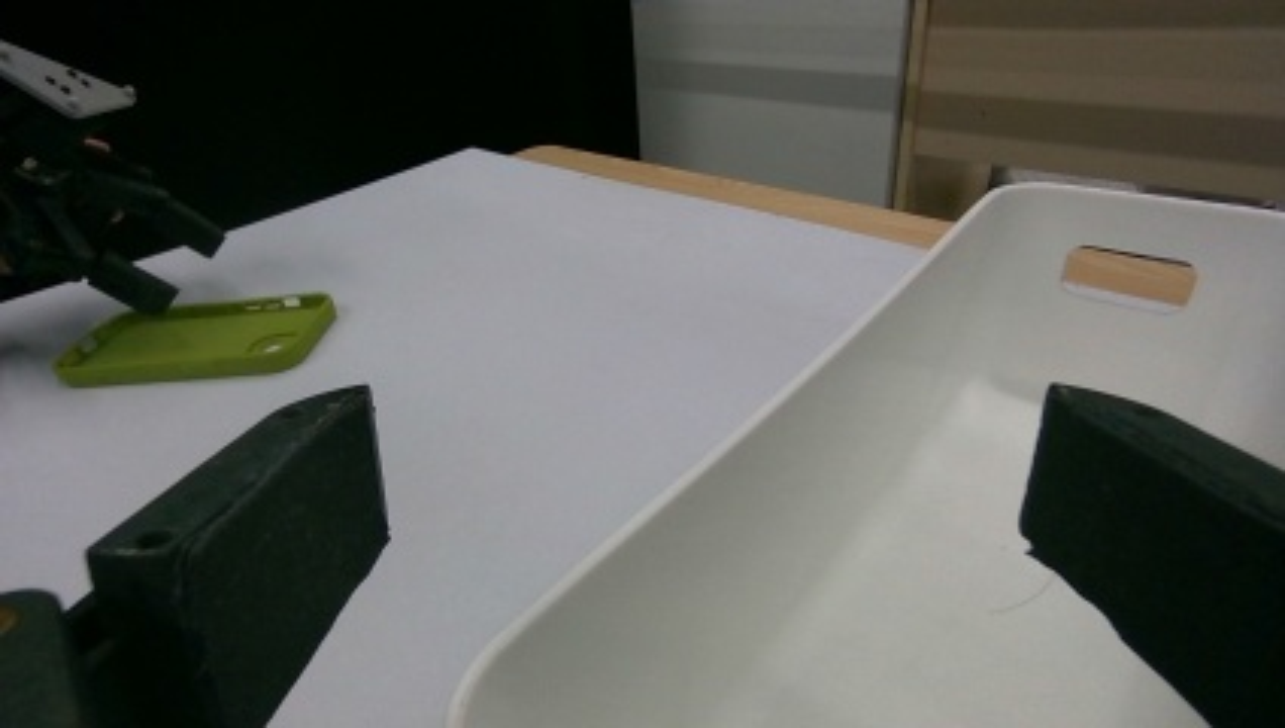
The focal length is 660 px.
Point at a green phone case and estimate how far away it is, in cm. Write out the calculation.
Position in the image: (237, 338)
Endpoints: (66, 354), (326, 329)
Apparent size = √((326 − 66)² + (354 − 329)²) = 261 px
Real size ≈ 15.7 cm
Depth = focal length × real size ÷ apparent size = 660 × 15.7 ÷ 261 = 39.7 cm
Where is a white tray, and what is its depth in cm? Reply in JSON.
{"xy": [819, 593], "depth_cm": 21.8}
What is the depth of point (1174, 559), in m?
0.072
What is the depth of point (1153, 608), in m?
0.075
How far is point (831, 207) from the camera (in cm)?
54.5
